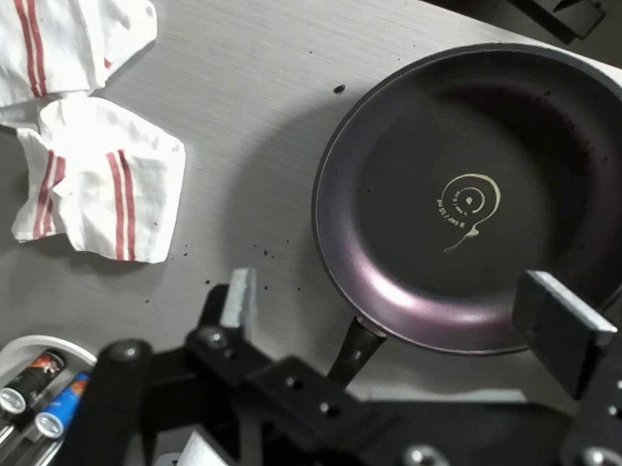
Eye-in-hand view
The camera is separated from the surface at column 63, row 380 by 27.9 inches.
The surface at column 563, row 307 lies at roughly 5.4 inches from the camera.
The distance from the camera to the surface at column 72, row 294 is 26.2 inches.
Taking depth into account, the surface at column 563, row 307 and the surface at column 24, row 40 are 23.7 inches apart.
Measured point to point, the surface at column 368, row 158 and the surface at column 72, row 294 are 18.2 inches apart.
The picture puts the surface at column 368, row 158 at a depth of 20.3 inches.
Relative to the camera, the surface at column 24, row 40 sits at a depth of 20.7 inches.
